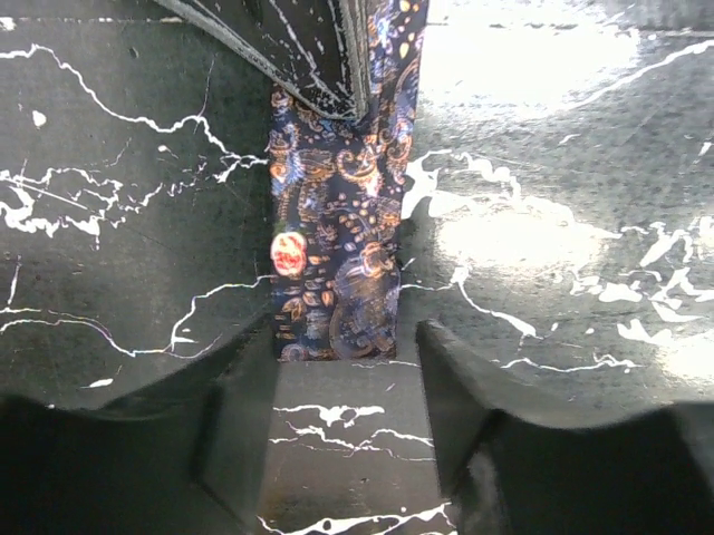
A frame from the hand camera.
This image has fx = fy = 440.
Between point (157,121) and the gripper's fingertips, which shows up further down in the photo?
The gripper's fingertips.
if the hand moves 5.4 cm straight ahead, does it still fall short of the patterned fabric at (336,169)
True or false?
False.
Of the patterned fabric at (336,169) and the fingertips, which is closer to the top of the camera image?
The patterned fabric at (336,169).
